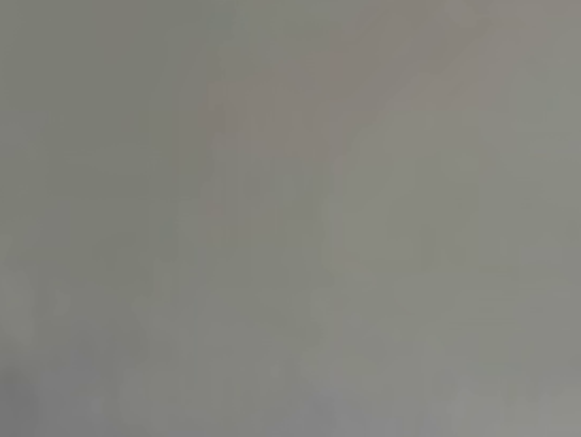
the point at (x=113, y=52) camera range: 49.1 centimetres
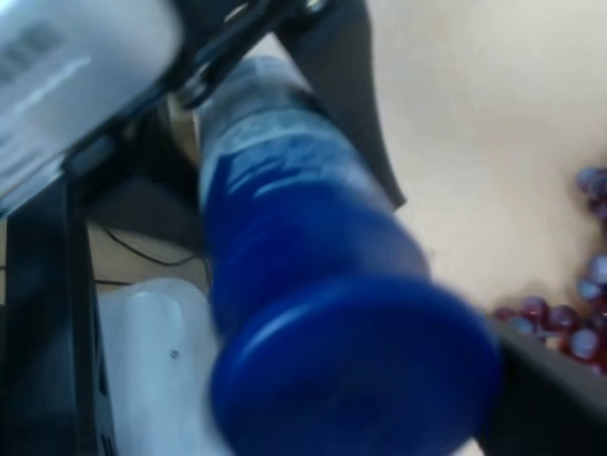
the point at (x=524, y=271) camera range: 41.4 centimetres
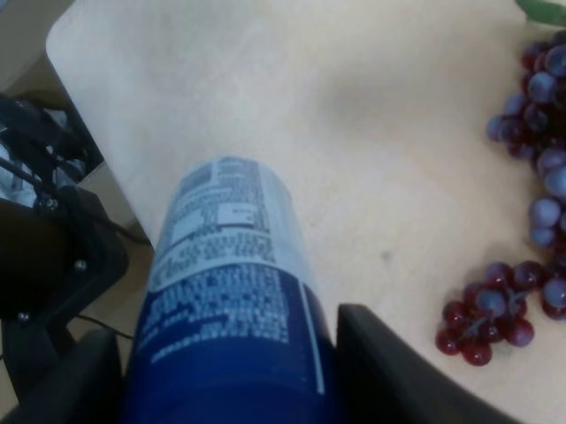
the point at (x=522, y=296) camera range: 34.8 centimetres
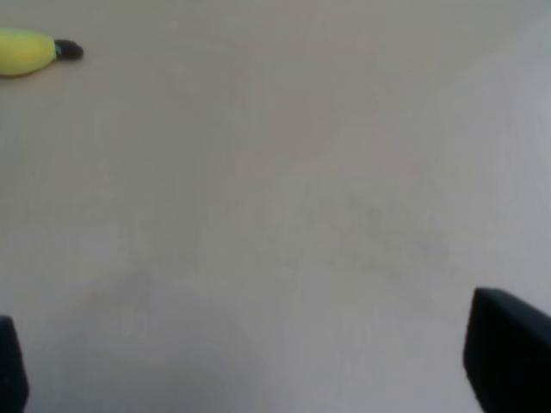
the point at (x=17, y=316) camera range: 39.9 centimetres
